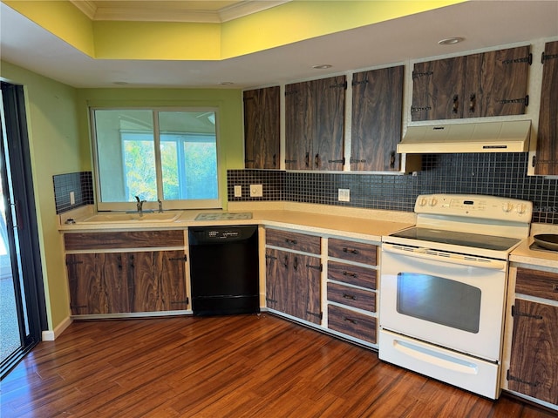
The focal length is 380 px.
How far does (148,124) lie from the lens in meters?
3.64

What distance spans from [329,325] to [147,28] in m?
2.48

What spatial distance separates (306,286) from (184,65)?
1901 mm

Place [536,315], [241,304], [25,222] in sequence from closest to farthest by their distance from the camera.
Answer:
1. [536,315]
2. [25,222]
3. [241,304]

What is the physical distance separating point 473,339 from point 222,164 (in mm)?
2574

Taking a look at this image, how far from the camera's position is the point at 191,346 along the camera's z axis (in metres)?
2.82

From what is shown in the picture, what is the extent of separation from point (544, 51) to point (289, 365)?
96.3 inches

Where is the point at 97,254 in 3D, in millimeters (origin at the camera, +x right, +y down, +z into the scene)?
(-1521, 383, 3148)

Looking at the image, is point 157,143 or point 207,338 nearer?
point 207,338

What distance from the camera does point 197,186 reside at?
375cm

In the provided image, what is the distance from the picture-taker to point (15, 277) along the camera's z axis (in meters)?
2.81

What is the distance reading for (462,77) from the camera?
238 cm

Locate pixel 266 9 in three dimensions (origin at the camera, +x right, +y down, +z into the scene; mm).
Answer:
(-77, -1219, 2293)

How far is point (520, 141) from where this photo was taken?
82.2 inches

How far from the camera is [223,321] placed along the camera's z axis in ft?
10.5

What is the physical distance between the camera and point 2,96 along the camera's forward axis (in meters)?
2.60

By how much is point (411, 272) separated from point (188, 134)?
8.04ft

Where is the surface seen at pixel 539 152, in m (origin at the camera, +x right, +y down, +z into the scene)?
(1.51, -0.33, 2.18)

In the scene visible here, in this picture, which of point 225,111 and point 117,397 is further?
point 225,111

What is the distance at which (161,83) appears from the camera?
332cm

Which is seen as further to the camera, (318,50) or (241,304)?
(241,304)

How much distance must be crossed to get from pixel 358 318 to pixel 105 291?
2103 mm

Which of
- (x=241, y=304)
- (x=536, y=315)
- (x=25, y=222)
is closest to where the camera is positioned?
(x=536, y=315)
